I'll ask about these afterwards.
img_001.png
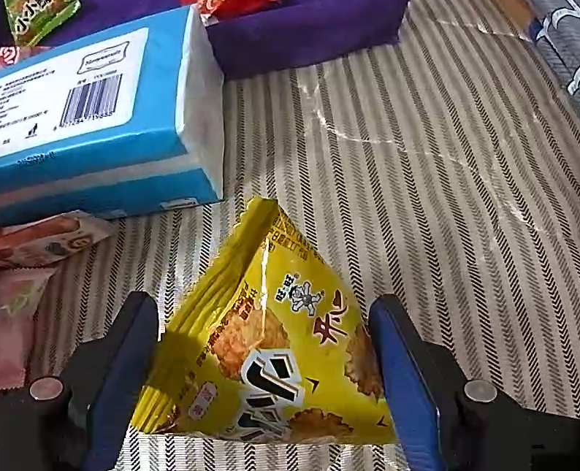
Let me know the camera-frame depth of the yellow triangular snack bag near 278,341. 97 millimeters.
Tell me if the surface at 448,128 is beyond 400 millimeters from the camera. No.
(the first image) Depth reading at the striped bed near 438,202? 191 millimeters.
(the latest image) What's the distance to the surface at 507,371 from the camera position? 151 millimeters.
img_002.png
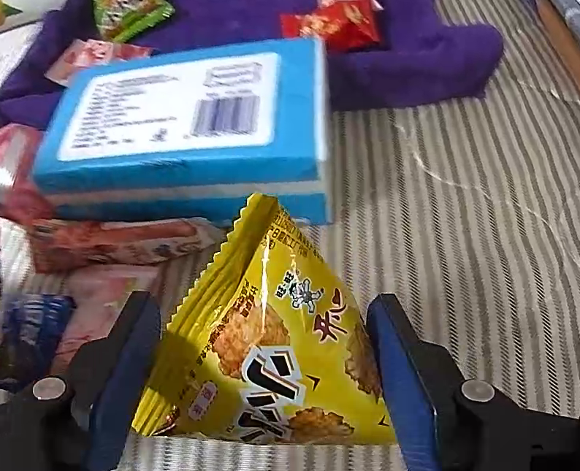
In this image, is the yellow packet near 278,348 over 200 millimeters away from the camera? No.
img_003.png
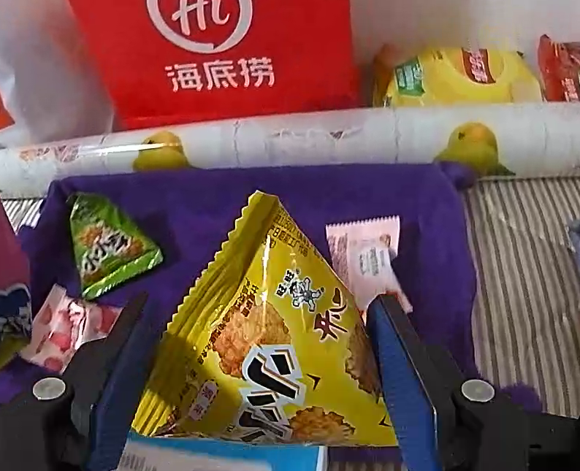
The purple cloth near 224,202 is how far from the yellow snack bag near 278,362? 274 millimeters.
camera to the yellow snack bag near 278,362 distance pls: 97 millimeters.
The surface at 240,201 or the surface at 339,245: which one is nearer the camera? The surface at 339,245.
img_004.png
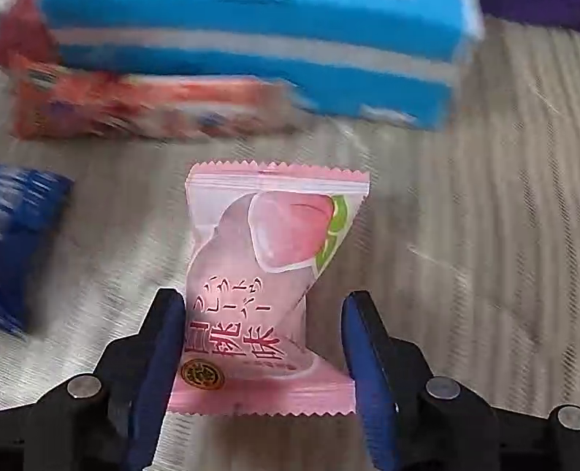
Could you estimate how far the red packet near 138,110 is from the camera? 151 millimeters.
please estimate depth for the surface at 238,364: 108 millimeters.
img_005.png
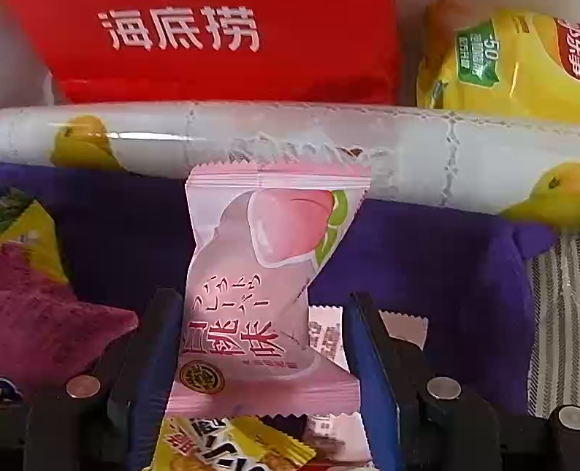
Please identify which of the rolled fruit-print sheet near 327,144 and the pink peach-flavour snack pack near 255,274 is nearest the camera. The pink peach-flavour snack pack.
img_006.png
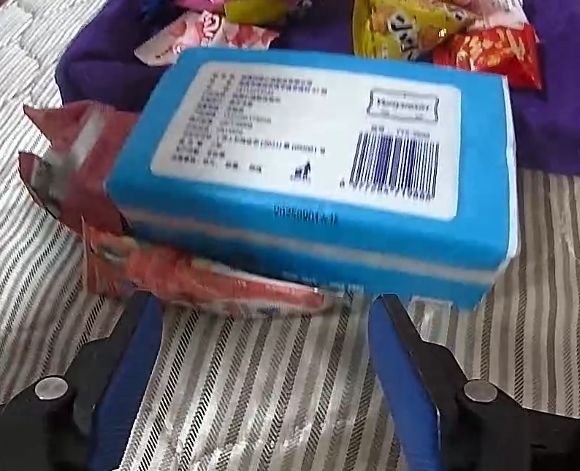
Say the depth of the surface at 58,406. 69 millimeters.
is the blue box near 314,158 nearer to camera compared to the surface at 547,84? Yes.
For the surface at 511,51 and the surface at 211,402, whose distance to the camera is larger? The surface at 511,51.
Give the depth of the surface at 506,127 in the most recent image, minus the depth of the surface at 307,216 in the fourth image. 43 millimeters.
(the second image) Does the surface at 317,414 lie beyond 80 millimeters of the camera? Yes.
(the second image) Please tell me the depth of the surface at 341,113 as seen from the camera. 276 millimeters.
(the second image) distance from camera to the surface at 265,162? 192 millimeters.
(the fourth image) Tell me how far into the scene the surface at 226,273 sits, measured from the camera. 112 millimeters.
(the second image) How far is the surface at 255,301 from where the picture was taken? 97 millimeters.
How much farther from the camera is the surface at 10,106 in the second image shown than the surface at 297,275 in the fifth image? 172 millimeters.
